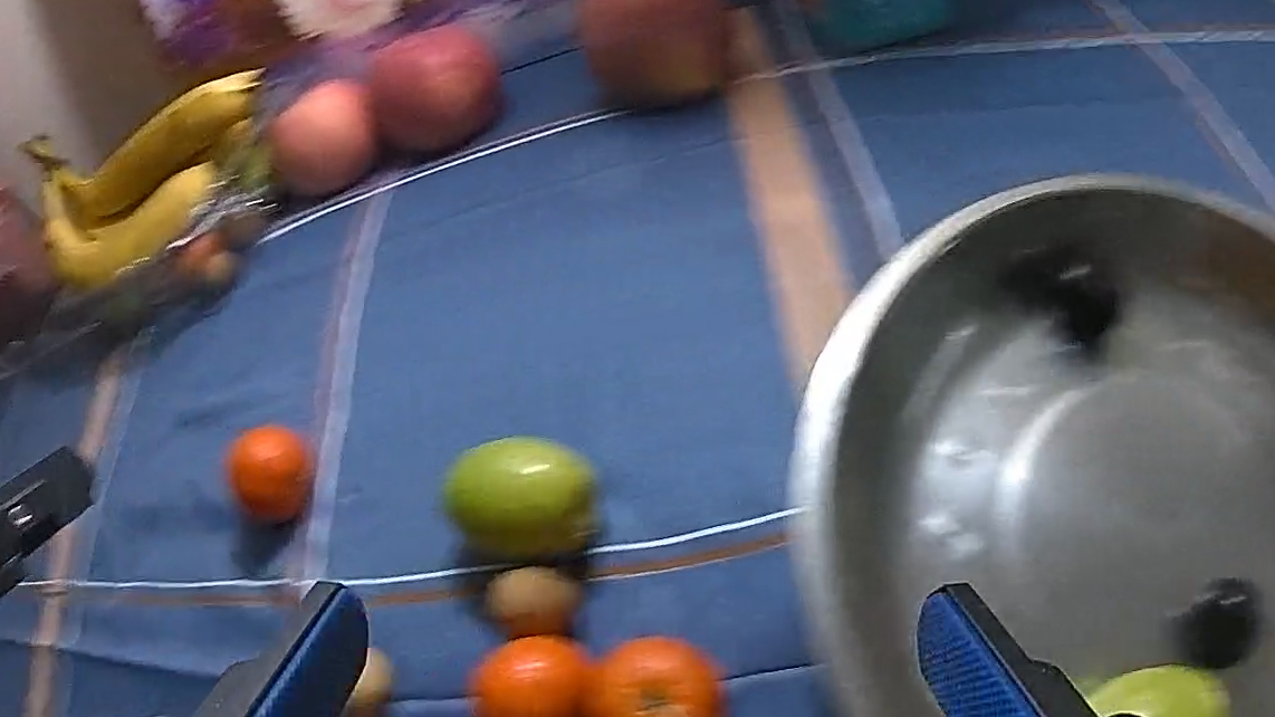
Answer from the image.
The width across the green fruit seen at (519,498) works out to 4.8 cm.
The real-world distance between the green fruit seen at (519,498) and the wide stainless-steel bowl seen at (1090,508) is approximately 17.4 cm.
